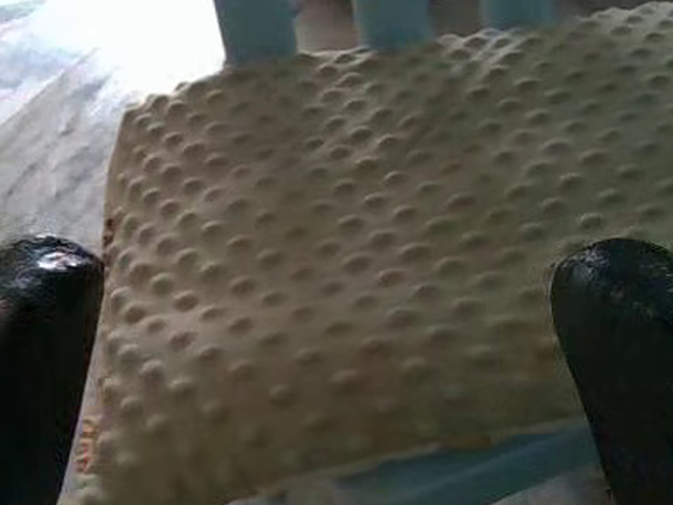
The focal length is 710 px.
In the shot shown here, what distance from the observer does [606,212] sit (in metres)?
0.325

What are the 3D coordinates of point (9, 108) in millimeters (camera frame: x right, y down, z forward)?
(-490, -216, 1020)

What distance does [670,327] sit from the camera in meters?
0.074

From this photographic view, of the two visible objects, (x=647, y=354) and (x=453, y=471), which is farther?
(x=453, y=471)

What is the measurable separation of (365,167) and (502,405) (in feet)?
0.467

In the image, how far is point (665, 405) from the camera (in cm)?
7.6

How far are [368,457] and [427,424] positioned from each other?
2.6 cm

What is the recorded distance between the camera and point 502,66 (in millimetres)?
400

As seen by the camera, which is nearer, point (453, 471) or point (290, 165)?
point (453, 471)

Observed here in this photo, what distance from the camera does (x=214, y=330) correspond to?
1.003 feet

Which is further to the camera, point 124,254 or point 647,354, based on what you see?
point 124,254

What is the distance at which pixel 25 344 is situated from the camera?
7.2 centimetres

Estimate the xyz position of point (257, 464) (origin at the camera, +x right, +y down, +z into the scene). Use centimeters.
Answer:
(-3.1, 8.3, 27.7)

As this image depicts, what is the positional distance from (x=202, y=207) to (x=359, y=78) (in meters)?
0.125

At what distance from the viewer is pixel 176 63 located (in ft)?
3.472

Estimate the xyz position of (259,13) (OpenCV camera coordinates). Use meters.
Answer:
(-0.046, -0.143, 0.417)

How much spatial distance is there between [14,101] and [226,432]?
0.920m

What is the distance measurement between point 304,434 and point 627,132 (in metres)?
0.219

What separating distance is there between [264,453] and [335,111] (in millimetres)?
199

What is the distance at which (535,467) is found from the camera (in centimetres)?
31.4

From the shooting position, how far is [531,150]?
1.173 ft

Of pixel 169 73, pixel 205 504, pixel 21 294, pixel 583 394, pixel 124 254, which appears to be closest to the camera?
pixel 21 294

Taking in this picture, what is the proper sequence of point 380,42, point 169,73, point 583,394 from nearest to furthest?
point 583,394, point 380,42, point 169,73
